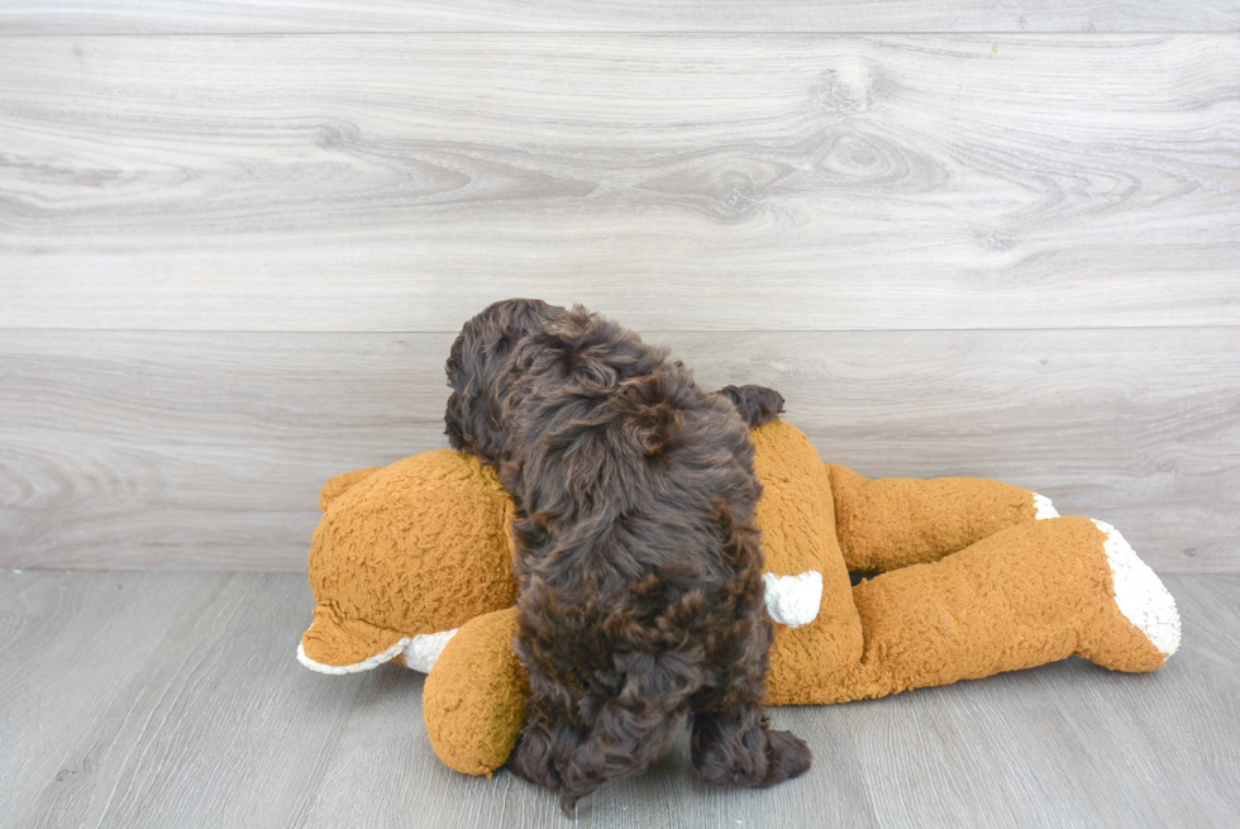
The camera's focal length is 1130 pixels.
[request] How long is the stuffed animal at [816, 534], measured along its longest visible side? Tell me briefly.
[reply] The overall length of the stuffed animal at [816, 534] works out to 52.0 centimeters.
